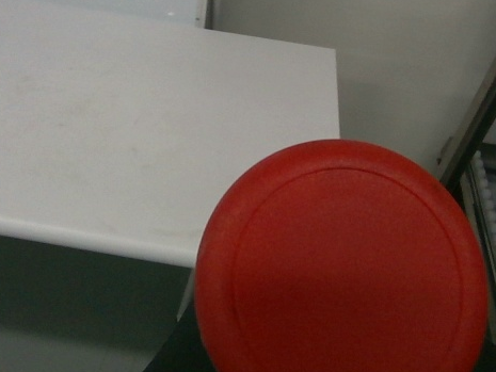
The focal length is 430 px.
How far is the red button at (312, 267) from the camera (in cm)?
6.4
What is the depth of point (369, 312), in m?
0.063
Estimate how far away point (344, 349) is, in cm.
6.2
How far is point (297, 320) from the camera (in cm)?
6.3
